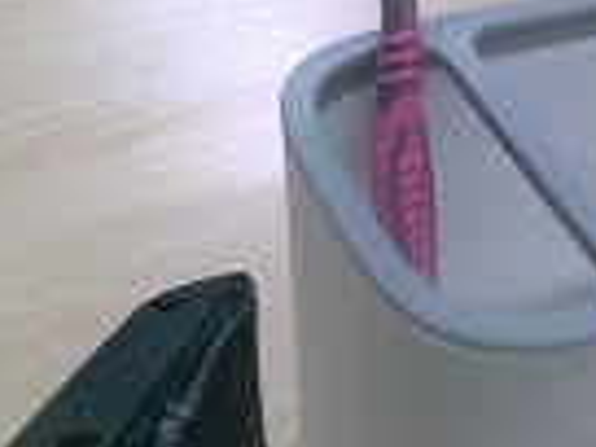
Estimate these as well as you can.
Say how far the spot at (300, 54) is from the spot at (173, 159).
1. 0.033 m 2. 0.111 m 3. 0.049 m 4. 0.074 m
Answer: 4
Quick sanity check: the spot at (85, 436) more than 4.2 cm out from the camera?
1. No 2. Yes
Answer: 2
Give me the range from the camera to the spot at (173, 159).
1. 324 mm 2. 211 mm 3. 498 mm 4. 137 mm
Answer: 1
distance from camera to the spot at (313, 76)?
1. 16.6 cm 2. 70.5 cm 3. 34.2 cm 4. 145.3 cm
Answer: 1
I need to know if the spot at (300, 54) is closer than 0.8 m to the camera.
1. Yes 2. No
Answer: 1
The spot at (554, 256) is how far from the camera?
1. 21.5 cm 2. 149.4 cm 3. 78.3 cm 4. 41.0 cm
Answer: 1
